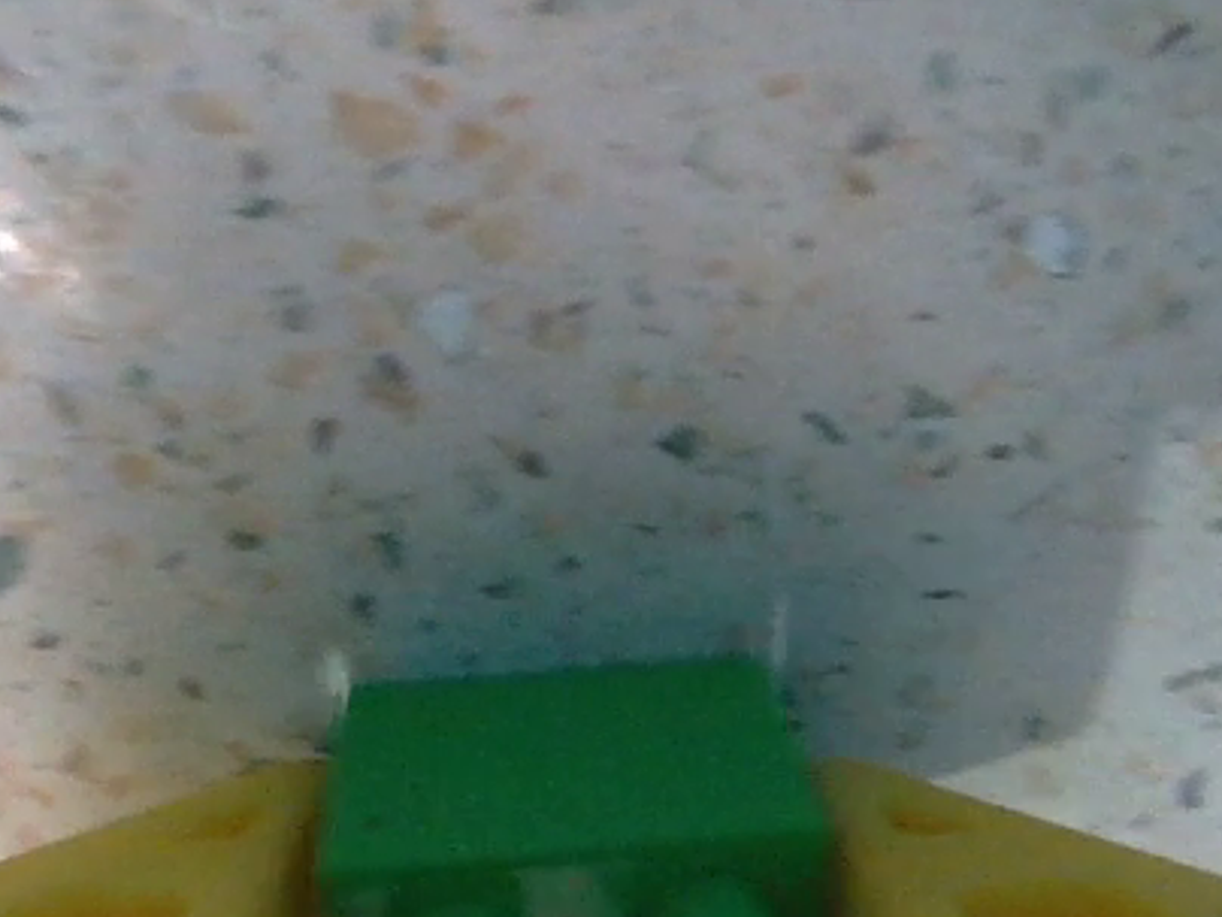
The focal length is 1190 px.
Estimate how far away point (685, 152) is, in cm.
7.6
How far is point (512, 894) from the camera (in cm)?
7.2
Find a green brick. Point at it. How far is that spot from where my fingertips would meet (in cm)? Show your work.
Where the fingertips would meet: pixel (566, 821), depth ≈ 9.3 cm
Green brick: pixel (576, 839), depth ≈ 7.3 cm
Forward = object depth - fingertip depth = 7.3 - 9.3 = -2.0 cm
Right of the fingertips ≈ 0.0 cm
Down from the fingertips ≈ -0.6 cm
Straight-line distance = √(forward² + right² + down²) = √((-2.0)² + 0.0² + (-0.6)²) = 2.1 cm
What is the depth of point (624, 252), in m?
0.078
